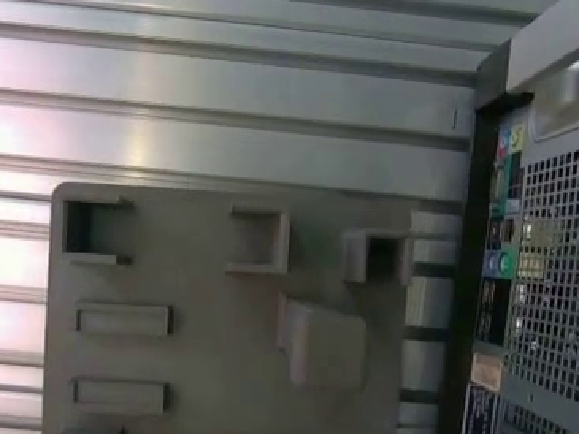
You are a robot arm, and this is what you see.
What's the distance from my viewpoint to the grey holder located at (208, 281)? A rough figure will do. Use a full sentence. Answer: Measured from the camera, the grey holder located at (208, 281) is 37 cm away.
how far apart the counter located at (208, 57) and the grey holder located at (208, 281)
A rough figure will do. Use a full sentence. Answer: A straight line from the counter located at (208, 57) to the grey holder located at (208, 281) would be 14 cm long.
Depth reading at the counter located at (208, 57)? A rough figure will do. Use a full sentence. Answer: The camera sees the counter located at (208, 57) at a depth of 39 cm.
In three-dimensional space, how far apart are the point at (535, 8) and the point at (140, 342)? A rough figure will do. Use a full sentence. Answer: From the point at (535, 8) to the point at (140, 342) it is 32 cm.
